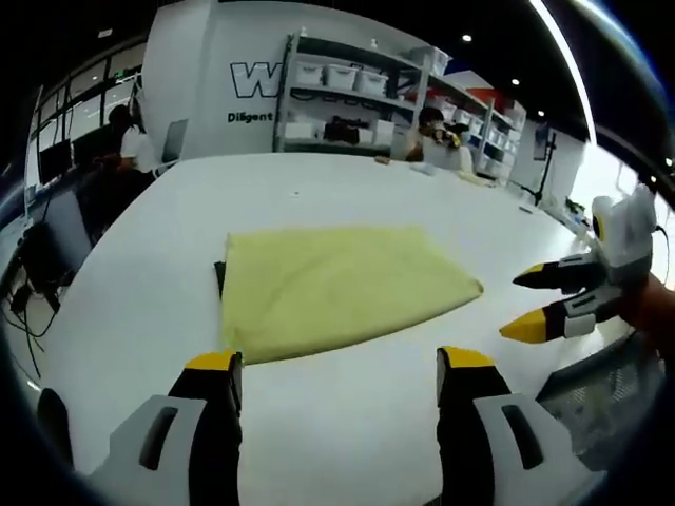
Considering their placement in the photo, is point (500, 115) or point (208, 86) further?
point (500, 115)

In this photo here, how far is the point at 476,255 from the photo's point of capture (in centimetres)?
40.6

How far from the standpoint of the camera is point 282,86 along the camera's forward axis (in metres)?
1.967

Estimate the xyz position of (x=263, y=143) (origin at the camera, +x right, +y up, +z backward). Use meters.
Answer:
(-0.934, 1.285, -2.301)

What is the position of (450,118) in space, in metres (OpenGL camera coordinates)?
(1.500, 1.864, -2.434)

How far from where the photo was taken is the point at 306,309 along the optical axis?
0.240m

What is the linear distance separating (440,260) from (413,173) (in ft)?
2.535

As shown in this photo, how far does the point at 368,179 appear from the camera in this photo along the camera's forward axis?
29.13 inches

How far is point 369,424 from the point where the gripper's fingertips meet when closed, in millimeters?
96

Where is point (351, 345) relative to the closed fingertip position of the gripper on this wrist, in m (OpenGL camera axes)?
(0.012, -0.043, -0.089)

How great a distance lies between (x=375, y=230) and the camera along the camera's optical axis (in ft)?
1.365

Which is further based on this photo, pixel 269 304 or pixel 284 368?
pixel 269 304

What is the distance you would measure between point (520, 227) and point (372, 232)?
68.1 centimetres

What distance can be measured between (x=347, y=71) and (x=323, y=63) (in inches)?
25.71

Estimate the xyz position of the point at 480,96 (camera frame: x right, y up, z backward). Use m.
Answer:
(2.639, 3.001, -2.886)

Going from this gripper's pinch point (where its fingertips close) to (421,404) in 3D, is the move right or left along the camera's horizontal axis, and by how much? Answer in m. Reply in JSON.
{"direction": "right", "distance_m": 0.074}

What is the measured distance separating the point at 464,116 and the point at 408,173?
8.617 ft

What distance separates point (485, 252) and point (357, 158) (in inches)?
33.13

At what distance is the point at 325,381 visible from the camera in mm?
176

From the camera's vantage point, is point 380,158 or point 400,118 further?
point 400,118

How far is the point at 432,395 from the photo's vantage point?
0.554 ft

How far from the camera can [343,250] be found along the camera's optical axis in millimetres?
340

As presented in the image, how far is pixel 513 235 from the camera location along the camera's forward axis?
0.559 metres

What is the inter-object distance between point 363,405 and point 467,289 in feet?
0.796

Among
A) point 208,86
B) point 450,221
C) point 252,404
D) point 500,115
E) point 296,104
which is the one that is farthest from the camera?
point 500,115

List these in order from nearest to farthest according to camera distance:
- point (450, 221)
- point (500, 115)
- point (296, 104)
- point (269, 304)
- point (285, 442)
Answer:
1. point (285, 442)
2. point (269, 304)
3. point (450, 221)
4. point (296, 104)
5. point (500, 115)

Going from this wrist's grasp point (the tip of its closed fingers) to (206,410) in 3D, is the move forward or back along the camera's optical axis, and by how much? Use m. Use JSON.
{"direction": "back", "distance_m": 0.072}
